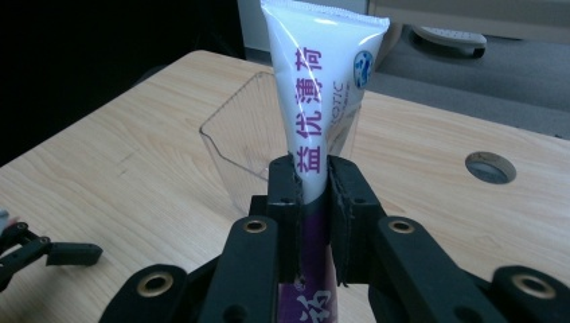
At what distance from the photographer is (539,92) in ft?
4.402

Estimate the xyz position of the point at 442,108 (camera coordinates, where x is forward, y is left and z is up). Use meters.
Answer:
(1.331, -0.726, 0.242)

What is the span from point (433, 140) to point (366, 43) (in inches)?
12.62

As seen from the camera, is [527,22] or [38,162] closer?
[38,162]

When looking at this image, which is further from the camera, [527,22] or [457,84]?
[457,84]

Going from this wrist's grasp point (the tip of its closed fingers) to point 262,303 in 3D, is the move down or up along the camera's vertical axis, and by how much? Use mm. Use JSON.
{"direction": "down", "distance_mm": 17}

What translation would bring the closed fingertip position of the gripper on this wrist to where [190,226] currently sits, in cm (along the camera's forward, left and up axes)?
(19.4, 10.8, -6.2)

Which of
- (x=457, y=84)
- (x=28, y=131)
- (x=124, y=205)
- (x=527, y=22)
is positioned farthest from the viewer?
(x=457, y=84)

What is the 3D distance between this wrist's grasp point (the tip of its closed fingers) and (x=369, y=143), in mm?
276

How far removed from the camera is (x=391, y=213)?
0.972ft

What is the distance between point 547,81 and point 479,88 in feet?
1.038

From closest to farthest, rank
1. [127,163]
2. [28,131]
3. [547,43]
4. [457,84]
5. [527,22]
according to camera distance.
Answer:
[127,163] < [527,22] < [28,131] < [457,84] < [547,43]

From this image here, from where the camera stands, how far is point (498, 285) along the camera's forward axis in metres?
0.056

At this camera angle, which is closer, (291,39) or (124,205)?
(291,39)

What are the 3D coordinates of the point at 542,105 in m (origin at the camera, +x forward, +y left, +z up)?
(1.273, -1.133, 0.244)

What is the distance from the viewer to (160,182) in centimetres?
35.4

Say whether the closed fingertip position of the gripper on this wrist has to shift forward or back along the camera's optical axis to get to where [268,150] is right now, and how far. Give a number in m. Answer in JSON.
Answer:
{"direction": "forward", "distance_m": 0.225}

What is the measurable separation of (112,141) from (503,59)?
1.886m

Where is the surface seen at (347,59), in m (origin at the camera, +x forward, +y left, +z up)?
(0.085, -0.018, 0.030)

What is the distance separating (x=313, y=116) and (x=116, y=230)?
0.307m

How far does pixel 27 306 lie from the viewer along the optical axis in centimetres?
26.6

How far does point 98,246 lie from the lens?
0.279 meters

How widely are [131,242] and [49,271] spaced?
0.265 ft

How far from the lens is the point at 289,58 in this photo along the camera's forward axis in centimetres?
8.6

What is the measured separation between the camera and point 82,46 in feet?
4.206

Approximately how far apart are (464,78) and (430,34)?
33.3 centimetres

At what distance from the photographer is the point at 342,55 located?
85mm
